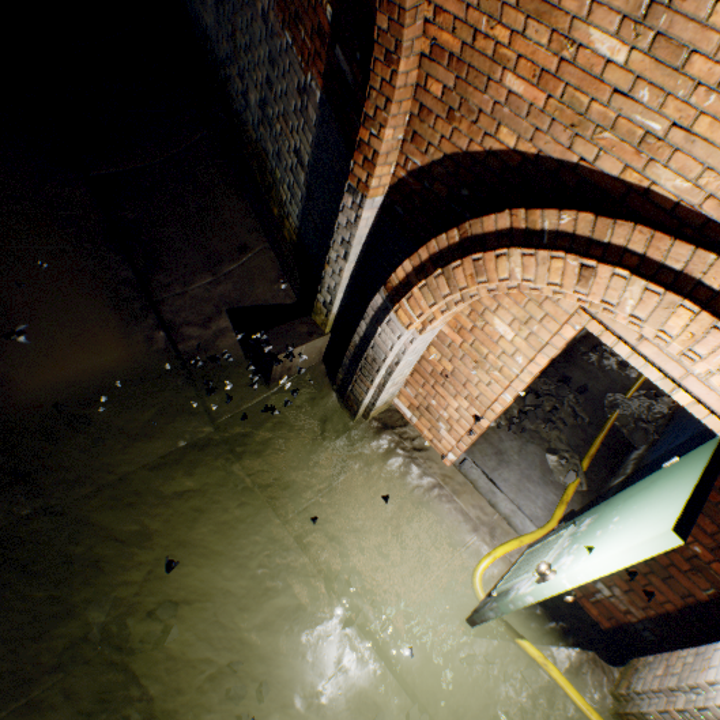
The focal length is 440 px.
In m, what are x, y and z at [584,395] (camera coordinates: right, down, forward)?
(3.09, 0.51, 6.02)

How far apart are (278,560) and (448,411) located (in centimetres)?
212

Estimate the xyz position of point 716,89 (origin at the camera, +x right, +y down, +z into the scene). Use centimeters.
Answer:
(139, -105, 179)

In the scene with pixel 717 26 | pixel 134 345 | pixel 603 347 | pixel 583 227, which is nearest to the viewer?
pixel 717 26

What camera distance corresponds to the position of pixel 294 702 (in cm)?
320

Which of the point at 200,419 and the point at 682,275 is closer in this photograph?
the point at 682,275

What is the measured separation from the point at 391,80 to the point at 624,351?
235 centimetres

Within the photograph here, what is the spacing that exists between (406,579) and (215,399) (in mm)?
2590

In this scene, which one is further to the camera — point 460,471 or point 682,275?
point 460,471

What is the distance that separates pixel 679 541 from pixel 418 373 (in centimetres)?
263

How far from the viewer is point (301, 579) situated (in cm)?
381

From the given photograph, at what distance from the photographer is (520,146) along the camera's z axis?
269cm

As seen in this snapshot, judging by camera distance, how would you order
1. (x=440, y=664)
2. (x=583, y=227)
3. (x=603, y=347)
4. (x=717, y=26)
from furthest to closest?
(x=603, y=347) > (x=440, y=664) > (x=583, y=227) > (x=717, y=26)

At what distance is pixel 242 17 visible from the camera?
4.22 meters

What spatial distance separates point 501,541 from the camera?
162 inches

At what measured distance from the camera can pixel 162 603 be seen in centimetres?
336

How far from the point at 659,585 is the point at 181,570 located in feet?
12.6

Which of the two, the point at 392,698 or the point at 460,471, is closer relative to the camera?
the point at 392,698

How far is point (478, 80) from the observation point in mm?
2678

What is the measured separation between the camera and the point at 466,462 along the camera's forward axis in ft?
14.9

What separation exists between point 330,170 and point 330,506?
317 centimetres

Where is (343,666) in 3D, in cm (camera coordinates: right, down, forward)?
(-14, 255, 346)

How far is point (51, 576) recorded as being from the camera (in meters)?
3.19
